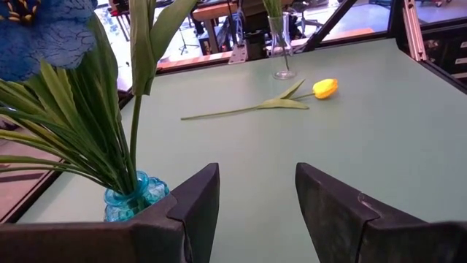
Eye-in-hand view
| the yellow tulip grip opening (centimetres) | 4.6 |
